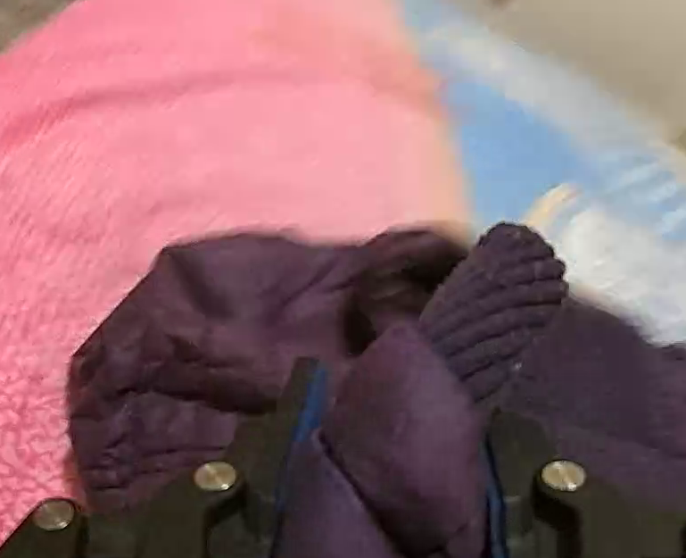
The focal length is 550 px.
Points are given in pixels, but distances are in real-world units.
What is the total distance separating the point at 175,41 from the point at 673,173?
97.1 cm

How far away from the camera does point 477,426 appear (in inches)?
3.54

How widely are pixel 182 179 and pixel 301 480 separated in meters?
0.274

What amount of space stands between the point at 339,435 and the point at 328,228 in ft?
0.900

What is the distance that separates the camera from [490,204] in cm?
49.7

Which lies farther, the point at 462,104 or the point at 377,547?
the point at 462,104

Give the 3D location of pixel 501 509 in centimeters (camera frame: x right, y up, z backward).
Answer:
(2.3, -3.4, -7.3)

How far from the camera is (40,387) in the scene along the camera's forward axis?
19.7cm

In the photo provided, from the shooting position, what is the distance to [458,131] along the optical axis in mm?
592

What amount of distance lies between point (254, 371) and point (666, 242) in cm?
66.7

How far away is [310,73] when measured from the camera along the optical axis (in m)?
0.524

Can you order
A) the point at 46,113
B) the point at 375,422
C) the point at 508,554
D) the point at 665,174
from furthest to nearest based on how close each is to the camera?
the point at 665,174 > the point at 46,113 > the point at 375,422 > the point at 508,554

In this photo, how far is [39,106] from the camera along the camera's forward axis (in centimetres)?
30.3

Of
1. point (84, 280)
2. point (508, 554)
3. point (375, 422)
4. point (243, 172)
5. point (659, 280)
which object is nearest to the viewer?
point (508, 554)

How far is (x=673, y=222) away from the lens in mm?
726

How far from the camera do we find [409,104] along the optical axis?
58.6cm

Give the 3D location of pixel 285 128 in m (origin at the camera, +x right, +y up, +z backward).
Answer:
(-0.048, 0.120, -0.424)

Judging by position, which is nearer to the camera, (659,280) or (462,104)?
(659,280)

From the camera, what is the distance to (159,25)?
0.453 metres

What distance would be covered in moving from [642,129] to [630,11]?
112.9cm

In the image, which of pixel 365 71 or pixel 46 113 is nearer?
pixel 46 113

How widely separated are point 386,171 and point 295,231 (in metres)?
0.144

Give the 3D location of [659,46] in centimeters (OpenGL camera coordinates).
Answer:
(137.1, 99.4, -192.6)
